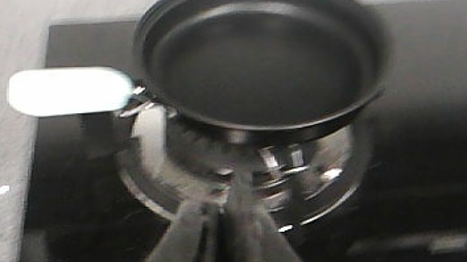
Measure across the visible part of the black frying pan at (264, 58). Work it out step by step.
Real size ~ 15.5 cm
Opposite edges: (136, 59), (385, 59)
Size in pixels = 385 - 136 = 249 px
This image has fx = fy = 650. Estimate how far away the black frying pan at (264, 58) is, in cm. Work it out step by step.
Depth = focal length * real size / size in pixels = 650 * 15.5 / 249 = 40.5 cm
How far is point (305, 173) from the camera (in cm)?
41.7
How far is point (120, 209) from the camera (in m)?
0.416
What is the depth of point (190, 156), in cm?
41.8
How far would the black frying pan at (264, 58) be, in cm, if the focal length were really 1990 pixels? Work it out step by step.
Depth = focal length * real size / size in pixels = 1990 * 15.5 / 249 = 123.9 cm
